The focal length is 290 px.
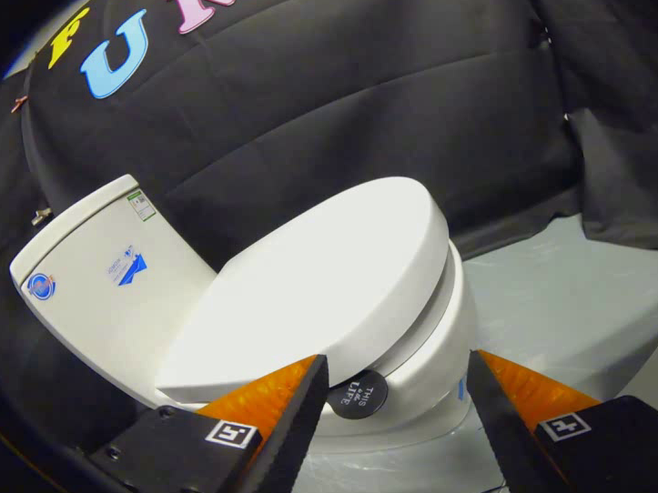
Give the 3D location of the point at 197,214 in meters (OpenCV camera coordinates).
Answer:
(-0.456, -0.116, 0.919)

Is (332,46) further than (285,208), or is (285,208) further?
(285,208)

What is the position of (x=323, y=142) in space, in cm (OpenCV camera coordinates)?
(-2.6, -32.7, 76.7)

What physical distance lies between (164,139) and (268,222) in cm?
49.0

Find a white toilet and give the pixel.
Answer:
(278, 303)

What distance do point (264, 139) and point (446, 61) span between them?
570mm

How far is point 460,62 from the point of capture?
59.2 centimetres

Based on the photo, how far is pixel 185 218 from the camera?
0.932m

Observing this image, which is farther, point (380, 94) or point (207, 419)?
point (380, 94)

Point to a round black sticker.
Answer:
(358, 395)

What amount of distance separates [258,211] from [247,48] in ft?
1.886

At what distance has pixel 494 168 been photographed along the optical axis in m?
0.767

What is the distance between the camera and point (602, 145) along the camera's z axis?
1.692ft

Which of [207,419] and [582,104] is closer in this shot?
[207,419]

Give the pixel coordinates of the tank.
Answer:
(106,284)

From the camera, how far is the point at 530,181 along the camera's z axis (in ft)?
2.532

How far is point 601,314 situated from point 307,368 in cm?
71.7

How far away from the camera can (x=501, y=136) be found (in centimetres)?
70.4

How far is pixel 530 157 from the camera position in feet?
2.377

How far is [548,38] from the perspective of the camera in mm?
454
